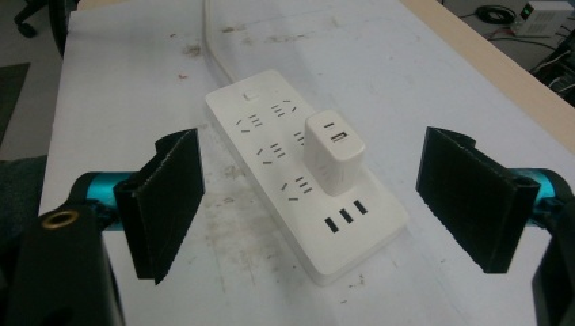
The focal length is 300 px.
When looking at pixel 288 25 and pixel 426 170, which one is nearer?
pixel 426 170

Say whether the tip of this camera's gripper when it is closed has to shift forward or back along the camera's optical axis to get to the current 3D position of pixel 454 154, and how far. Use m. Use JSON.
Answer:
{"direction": "back", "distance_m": 0.022}

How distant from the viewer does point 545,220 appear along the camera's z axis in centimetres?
7.4

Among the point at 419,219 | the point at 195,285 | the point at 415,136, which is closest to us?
the point at 195,285

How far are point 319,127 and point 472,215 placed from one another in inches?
5.45

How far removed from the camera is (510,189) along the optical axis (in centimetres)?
7.2

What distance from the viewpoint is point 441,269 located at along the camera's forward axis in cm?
23.1

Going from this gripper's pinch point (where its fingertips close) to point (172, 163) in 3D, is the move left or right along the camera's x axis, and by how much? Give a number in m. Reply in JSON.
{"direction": "left", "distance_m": 0.043}

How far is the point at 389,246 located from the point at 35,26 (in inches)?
92.75

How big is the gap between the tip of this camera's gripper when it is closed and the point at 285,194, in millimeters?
127

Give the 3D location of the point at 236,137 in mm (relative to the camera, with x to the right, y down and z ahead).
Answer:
(-46, -23, 272)

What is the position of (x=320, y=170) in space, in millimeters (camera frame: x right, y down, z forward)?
(26, 6, 228)

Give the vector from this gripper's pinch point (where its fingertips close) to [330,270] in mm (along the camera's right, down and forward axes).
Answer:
(21, 68, 90)

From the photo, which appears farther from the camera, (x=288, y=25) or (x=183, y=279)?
(x=288, y=25)

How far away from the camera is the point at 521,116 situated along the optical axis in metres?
0.326

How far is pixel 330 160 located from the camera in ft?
0.681

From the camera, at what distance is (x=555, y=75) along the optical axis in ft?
4.258

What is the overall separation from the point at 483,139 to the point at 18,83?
1.954 meters

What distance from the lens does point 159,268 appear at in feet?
0.261

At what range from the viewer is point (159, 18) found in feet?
1.463

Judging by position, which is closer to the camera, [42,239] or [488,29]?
[42,239]

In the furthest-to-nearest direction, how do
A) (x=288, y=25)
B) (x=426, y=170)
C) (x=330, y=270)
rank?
(x=288, y=25) → (x=330, y=270) → (x=426, y=170)

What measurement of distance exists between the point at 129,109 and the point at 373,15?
370 millimetres

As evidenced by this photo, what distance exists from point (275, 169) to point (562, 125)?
0.324 metres

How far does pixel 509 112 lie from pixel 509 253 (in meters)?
0.326

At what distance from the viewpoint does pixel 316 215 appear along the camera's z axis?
8.94 inches

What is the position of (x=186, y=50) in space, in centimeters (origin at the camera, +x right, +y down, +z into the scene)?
(-13.6, -15.1, 39.8)
